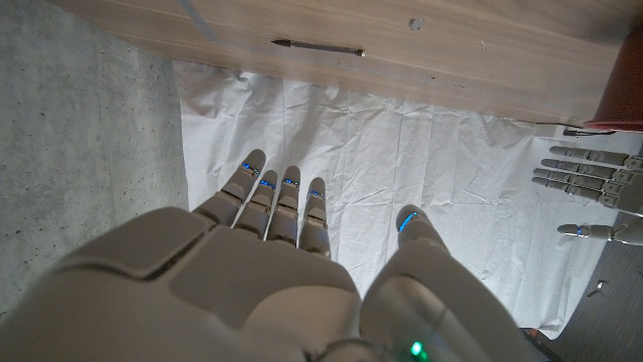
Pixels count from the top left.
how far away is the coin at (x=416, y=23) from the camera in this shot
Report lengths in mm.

Close to 247 millimeters.

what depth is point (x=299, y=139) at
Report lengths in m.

Looks like 0.710 meters.

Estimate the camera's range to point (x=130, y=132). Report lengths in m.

Maybe 0.555 meters.

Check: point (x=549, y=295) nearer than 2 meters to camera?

yes

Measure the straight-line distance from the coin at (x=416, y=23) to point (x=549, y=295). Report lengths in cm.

It comes to 135.0 centimeters.

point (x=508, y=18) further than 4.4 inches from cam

yes

